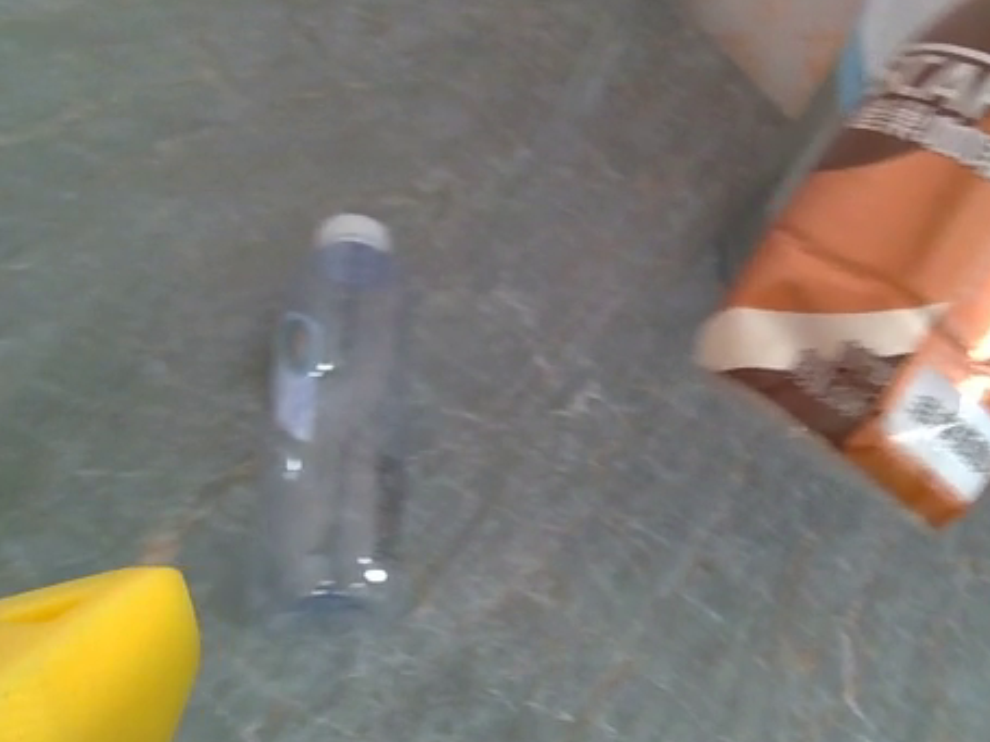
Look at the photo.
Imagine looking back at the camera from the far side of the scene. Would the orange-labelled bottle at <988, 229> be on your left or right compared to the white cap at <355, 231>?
left
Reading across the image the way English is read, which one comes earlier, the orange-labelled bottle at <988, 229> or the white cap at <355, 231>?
the white cap
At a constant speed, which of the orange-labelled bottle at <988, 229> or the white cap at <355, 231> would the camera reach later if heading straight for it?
the white cap
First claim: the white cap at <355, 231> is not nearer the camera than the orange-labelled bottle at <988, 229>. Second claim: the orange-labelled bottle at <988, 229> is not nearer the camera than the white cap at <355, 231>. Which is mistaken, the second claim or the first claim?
the second claim
